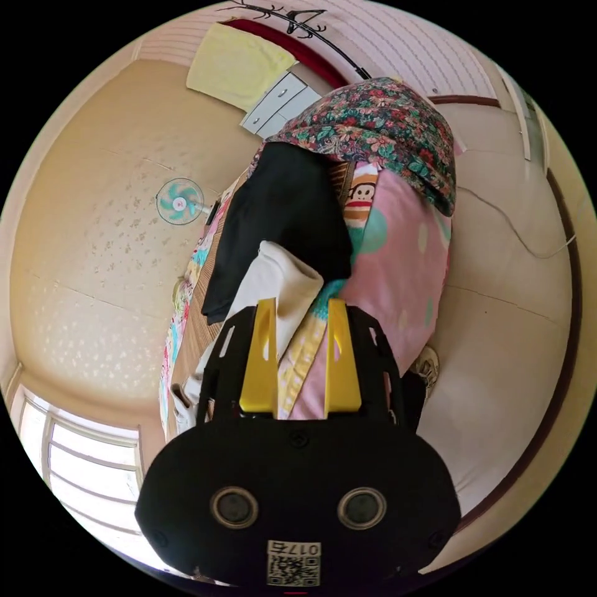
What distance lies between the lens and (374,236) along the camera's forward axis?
7.06 inches

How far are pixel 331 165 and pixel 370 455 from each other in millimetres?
333

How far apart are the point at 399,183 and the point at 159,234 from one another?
1.789 meters

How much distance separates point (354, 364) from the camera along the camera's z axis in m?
0.074

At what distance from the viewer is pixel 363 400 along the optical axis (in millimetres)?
61

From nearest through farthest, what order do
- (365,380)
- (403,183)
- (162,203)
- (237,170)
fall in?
(365,380), (403,183), (162,203), (237,170)

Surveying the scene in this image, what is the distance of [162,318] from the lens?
142.1cm

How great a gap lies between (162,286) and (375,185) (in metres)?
1.818

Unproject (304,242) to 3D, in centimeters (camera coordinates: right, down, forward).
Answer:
(0.6, -7.4, 20.1)

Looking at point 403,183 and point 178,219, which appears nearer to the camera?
point 403,183

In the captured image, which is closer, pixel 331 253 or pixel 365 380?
pixel 365 380

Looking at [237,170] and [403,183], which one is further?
[237,170]

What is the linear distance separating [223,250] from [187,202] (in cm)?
112.7

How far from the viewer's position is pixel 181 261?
1.403 m

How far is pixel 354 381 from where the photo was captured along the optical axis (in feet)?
0.220

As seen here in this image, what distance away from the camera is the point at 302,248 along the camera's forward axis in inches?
7.87

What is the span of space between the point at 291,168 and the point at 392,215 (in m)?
0.186

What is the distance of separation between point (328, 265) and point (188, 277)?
1.449m

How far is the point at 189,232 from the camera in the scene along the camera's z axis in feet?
4.468

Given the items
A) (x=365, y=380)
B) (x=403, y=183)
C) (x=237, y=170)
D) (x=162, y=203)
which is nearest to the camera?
(x=365, y=380)

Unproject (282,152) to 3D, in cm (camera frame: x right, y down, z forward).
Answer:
(-3.1, -28.6, 25.4)

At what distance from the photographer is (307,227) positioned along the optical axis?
0.666ft

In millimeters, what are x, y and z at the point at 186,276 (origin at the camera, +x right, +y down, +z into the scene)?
(-1014, -255, 1366)
